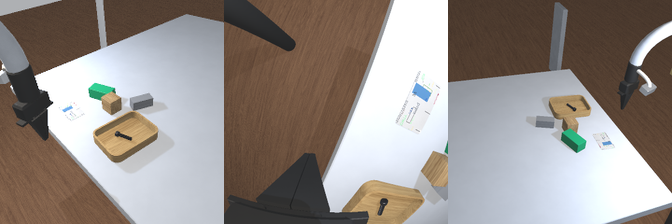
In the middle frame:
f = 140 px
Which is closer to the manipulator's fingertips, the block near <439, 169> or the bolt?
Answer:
The bolt.
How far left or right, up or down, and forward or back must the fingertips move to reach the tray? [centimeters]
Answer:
Right: 16 centimetres, down: 17 centimetres, forward: 4 centimetres.
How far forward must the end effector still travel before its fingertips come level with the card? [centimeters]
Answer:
4 centimetres.
